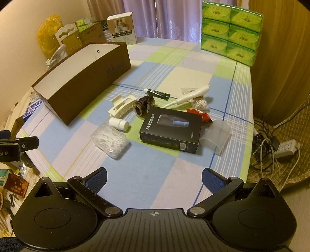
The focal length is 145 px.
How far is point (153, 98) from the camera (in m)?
0.368
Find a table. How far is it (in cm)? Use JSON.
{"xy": [155, 174], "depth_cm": 27.9}
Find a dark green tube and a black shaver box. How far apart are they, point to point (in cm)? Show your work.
Dark green tube: at (157, 93), depth ~ 40.3 cm
Black shaver box: at (170, 132), depth ~ 28.7 cm
Offset across the image ~ 11.1 cm
Depth offset = 40.3 - 28.7 = 11.6 cm
Total distance = sqrt(offset across the image**2 + depth offset**2) = sqrt(11.1**2 + 11.6**2) = 16.1 cm
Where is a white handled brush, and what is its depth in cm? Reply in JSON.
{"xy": [191, 95], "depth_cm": 35.3}
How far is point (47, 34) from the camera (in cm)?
81.3
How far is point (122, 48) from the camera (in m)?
0.426
